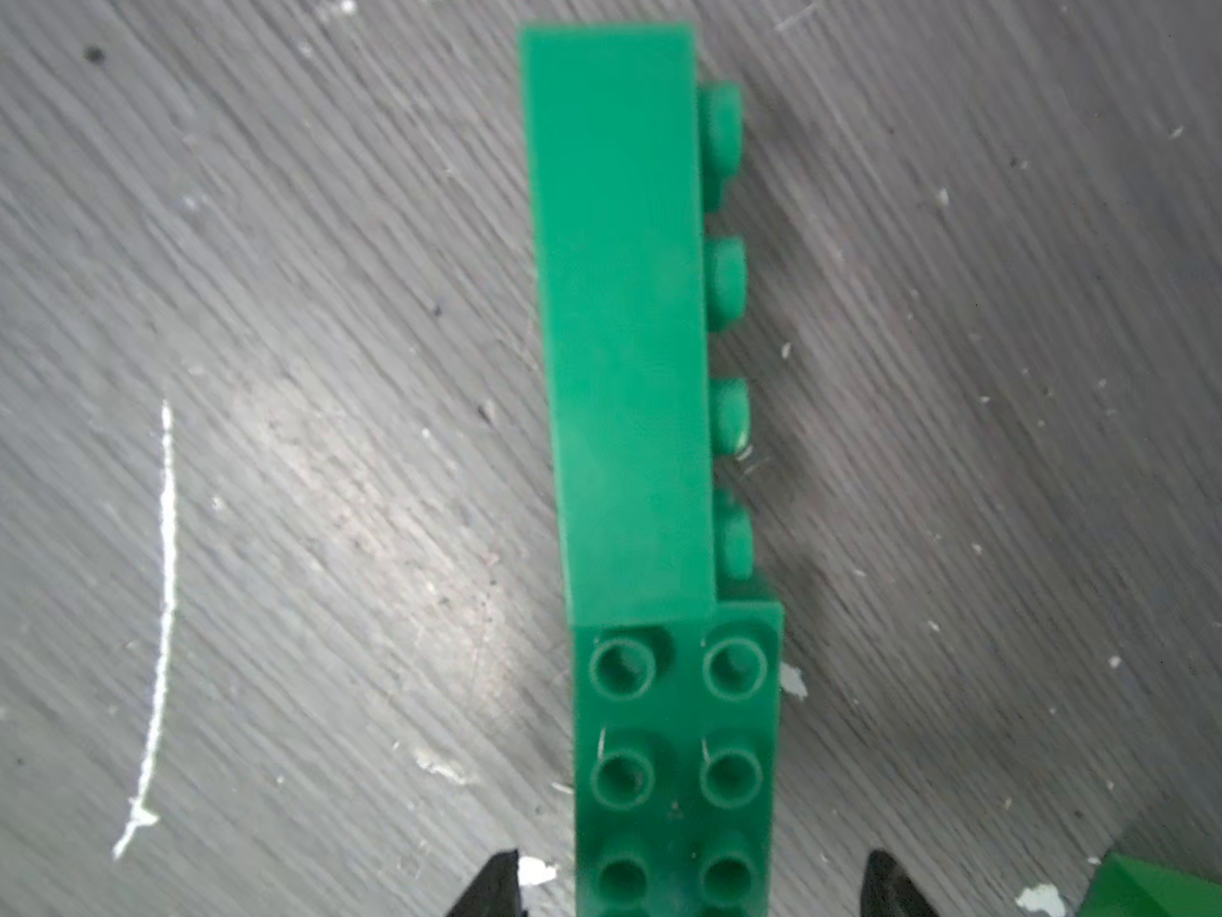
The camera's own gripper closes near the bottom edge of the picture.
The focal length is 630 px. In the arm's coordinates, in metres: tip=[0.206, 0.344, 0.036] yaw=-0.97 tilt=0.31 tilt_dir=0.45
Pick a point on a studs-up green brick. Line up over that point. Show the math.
Studs-up green brick: at (677, 802)
Where the gripper would land: (708, 881)
Gap right in the image ≈ -0.004 m
Gap up in the image ≈ 0.014 m
Image right, in the arm's axes = (cos(yaw), sin(yaw)) = (cos(-0.97), sin(-0.97)) = (0.565, -0.825)
Image up, in the arm's axes = (-sin(yaw), cos(yaw)) = (0.825, 0.565)
Move = gap right * image right + gap up * image up = -0.004 * (0.565, -0.825) + 0.014 * (0.825, 0.565) = (0.009, 0.011) m
Goal = tip + move = (0.206, 0.344) + (0.009, 0.011) = (0.215, 0.355) m
Distance to move = sqrt(0.009^2 + 0.011^2) = 0.014 m
Already lined up (within 0.02 m)? 0.014 < 0.02, so yes
